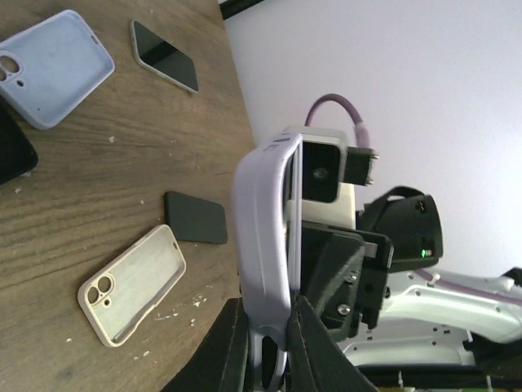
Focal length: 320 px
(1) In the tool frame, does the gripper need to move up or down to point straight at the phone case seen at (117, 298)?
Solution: down
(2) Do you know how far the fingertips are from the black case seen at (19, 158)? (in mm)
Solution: 295 mm
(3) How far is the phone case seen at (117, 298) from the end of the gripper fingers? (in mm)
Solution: 302 mm
